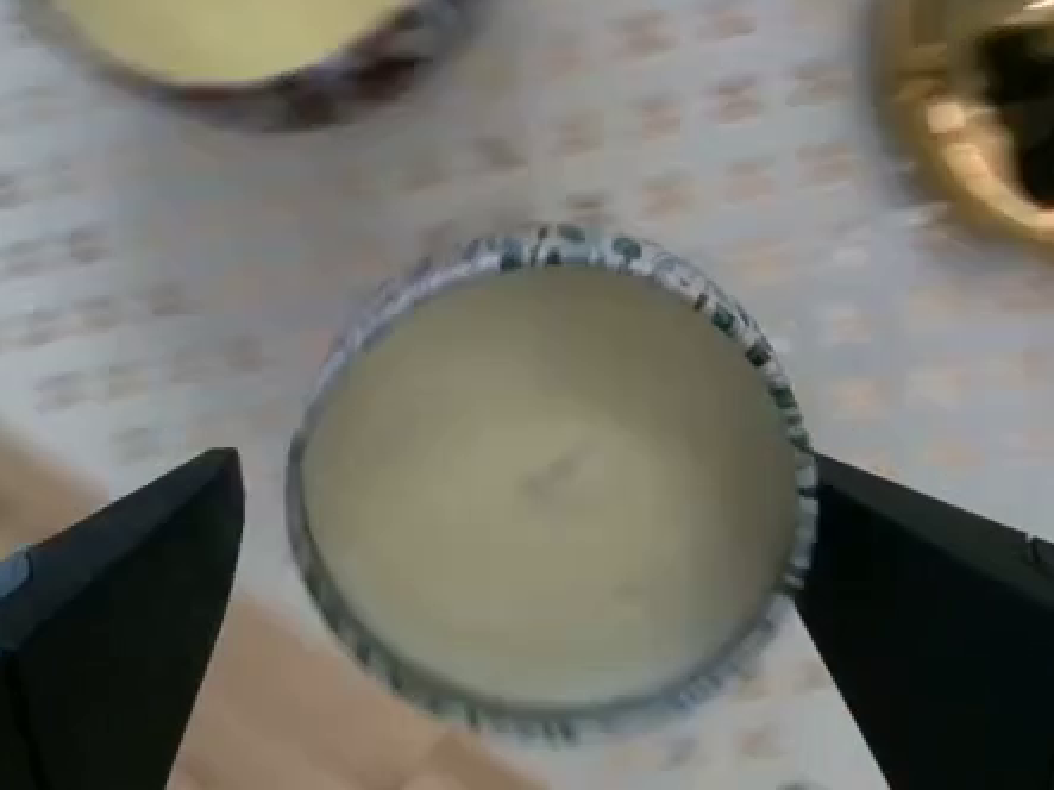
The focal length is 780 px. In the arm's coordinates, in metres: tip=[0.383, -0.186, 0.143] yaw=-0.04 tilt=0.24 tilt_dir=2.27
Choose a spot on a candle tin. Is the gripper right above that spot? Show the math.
Candle tin: pixel (541, 500)
Spot straight below the gripper: (522, 495)
Error right in the image: about 0.004 m
Error up in the image: about 0.006 m
Image right, in the arm's axes = (cos(yaw), sin(yaw)) = (cos(-0.04), sin(-0.04)) = (0.999, -0.040)
Image up, in the arm's axes = (-sin(yaw), cos(yaw)) = (0.040, 0.999)
Move = error right * image right + error up * image up = 0.004 * (0.999, -0.040) + 0.006 * (0.040, 0.999) = (0.004, 0.006) m
Target = tip + move = (0.383, -0.186) + (0.004, 0.006) = (0.387, -0.180) m
Length of the move = sqrt(0.004^2 + 0.006^2) = 0.007 m
Lined up (within 0.02 m)? 0.007 < 0.02, so yes
